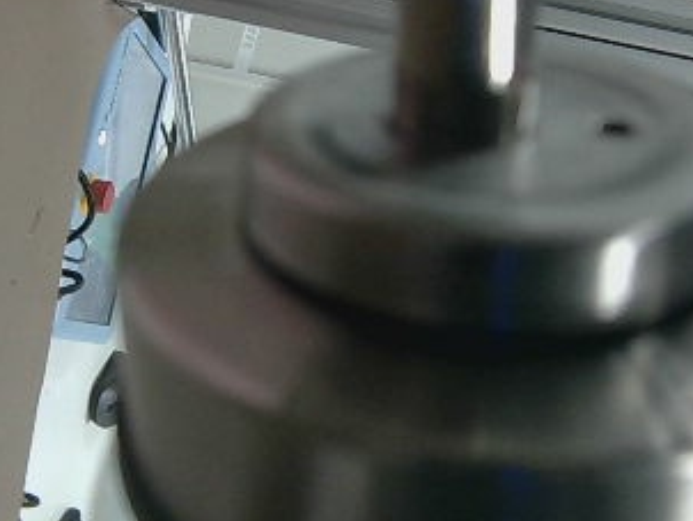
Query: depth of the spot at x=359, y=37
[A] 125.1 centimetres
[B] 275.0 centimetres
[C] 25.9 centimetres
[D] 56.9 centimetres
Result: D
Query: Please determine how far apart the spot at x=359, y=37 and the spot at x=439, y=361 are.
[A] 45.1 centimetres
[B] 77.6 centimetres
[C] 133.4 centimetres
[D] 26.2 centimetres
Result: A
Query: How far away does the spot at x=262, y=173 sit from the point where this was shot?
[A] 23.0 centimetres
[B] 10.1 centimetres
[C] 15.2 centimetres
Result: C
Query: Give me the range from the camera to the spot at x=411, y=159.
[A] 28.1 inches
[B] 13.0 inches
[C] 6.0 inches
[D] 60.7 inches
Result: C
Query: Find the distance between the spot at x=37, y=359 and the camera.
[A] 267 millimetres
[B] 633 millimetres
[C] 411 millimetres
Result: B
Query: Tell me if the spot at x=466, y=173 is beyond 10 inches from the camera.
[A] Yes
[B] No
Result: B
